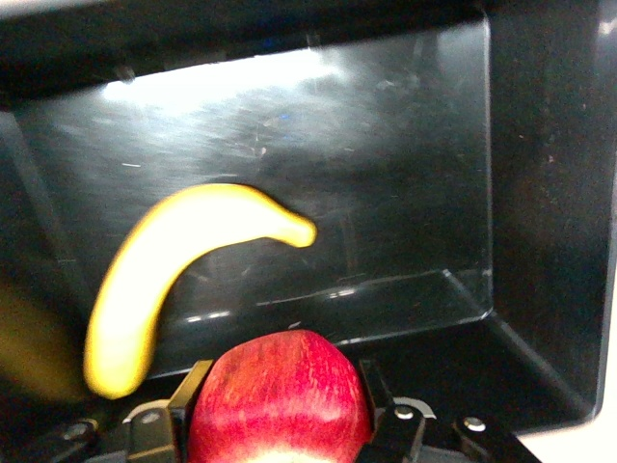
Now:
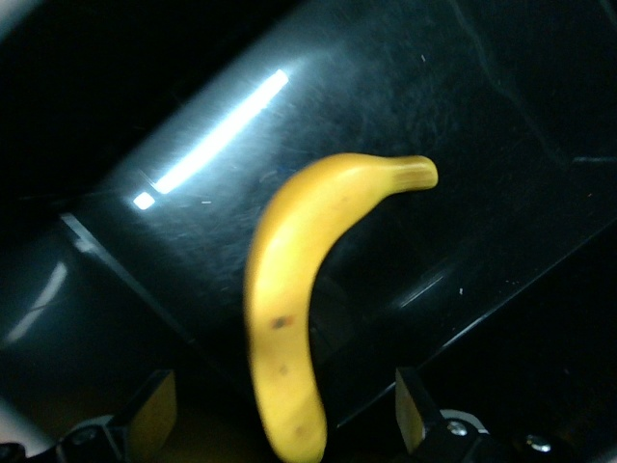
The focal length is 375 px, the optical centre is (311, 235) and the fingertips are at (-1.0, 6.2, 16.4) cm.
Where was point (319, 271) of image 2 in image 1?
[190, 265]
